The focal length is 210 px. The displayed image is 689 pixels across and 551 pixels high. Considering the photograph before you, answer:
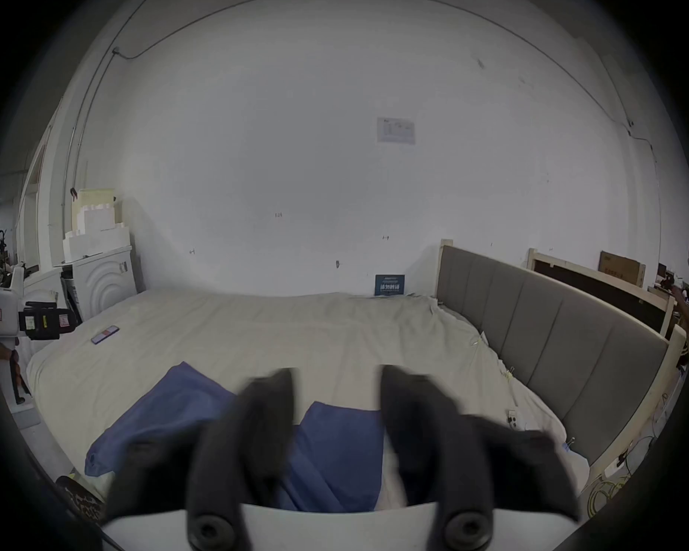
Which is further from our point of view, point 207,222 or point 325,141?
point 207,222

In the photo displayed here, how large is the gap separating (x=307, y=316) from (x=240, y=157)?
101.1 centimetres

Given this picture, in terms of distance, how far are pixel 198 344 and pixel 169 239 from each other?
1025 mm

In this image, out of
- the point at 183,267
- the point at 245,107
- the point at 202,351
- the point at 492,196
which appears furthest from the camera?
the point at 183,267

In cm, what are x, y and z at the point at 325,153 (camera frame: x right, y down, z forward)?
(-10.3, -68.8, 106.2)

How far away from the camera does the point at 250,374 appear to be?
52.8 cm

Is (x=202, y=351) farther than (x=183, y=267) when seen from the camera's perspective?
No

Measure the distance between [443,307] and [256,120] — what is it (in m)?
1.495

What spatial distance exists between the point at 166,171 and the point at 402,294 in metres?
1.857

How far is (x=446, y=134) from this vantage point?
1.023 meters

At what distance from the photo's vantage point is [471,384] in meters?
0.463

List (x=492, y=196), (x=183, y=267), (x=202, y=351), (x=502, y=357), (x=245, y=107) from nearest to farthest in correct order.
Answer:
1. (x=502, y=357)
2. (x=202, y=351)
3. (x=245, y=107)
4. (x=492, y=196)
5. (x=183, y=267)

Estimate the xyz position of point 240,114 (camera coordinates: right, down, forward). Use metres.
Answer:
(-0.646, -1.012, 0.965)

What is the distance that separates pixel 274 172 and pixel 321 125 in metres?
0.389

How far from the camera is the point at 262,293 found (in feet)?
4.121

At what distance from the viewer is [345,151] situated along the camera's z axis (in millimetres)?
1062

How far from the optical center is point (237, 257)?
1200 millimetres

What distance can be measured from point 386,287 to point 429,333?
1.783 feet

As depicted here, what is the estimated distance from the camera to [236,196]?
3.635 ft

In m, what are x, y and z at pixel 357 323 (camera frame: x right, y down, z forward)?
(0.053, 0.196, 0.850)

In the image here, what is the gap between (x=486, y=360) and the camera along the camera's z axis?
0.529 metres

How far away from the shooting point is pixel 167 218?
111.9 centimetres

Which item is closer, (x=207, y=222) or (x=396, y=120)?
(x=396, y=120)
